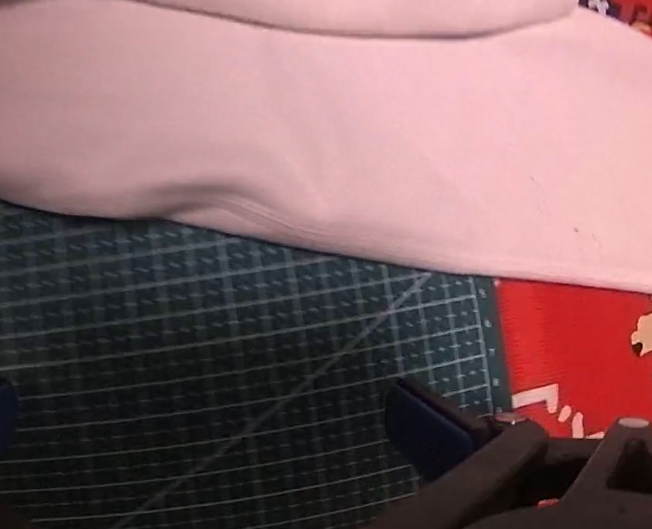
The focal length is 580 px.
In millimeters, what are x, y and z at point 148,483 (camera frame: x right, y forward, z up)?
(-50, 155, -65)

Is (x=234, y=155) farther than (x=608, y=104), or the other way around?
(x=608, y=104)

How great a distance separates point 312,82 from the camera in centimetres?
18.6

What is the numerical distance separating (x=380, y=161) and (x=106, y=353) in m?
0.105

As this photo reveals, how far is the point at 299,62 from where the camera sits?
186 millimetres

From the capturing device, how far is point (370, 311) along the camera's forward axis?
0.588 feet

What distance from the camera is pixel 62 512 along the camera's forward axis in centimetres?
14.7

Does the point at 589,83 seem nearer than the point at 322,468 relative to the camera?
No

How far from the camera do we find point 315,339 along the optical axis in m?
0.174

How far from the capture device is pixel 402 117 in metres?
0.192

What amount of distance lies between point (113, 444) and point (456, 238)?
0.126 metres

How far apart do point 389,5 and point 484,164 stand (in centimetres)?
6.8

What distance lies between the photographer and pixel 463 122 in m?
0.198

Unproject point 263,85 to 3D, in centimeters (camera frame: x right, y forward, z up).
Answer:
(-1.9, 18.2, 5.9)

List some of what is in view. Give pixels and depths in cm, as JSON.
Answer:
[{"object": "white garment", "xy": [262, 107], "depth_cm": 18.0}, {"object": "red patterned cloth", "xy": [633, 354], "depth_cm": 20.4}, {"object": "dark green gridded cutting mat", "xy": [146, 339], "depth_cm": 16.2}]

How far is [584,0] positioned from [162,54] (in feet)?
0.631

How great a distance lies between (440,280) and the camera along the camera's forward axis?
0.612 ft
